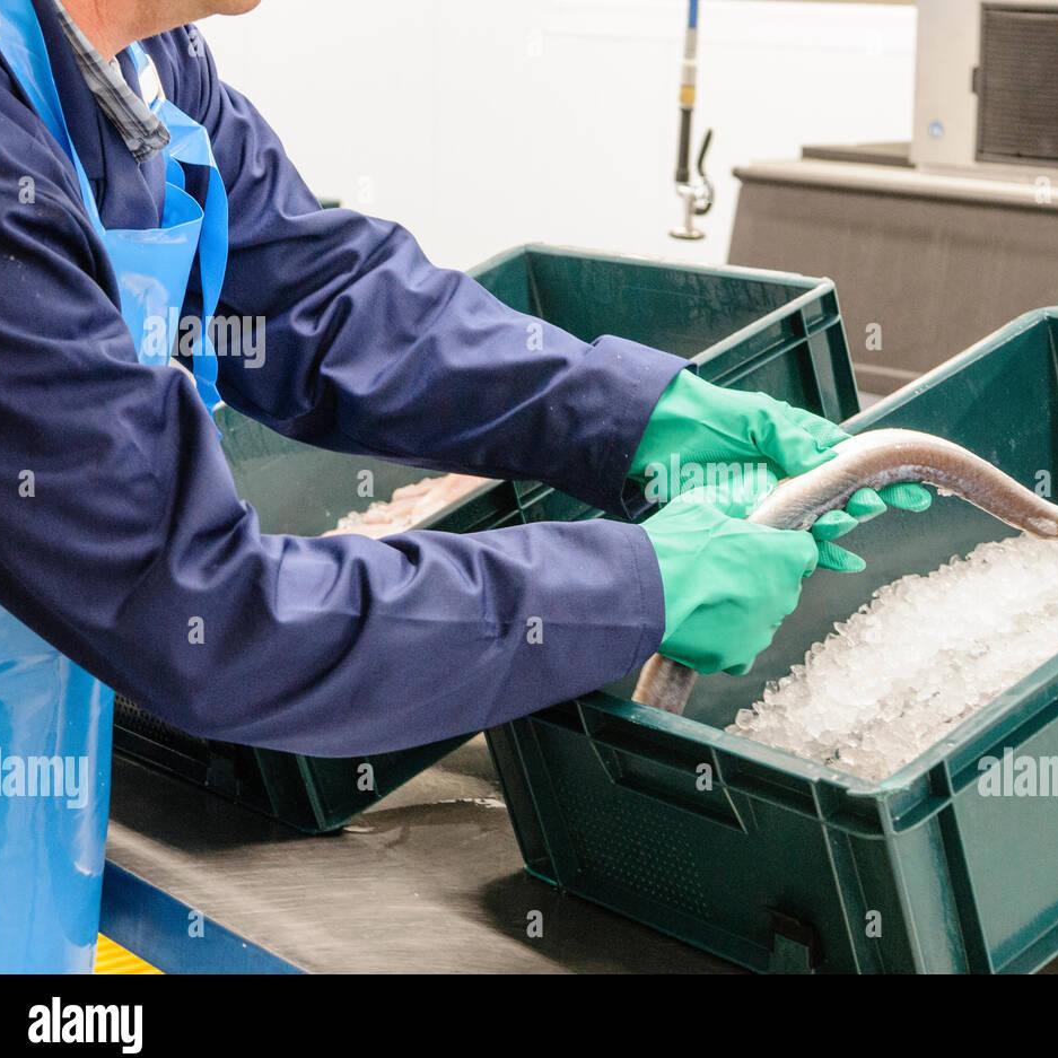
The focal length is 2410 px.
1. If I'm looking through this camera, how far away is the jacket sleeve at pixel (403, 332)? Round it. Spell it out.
six feet
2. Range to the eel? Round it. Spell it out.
five feet
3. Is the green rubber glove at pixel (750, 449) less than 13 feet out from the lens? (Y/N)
Y
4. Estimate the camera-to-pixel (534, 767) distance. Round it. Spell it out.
five feet
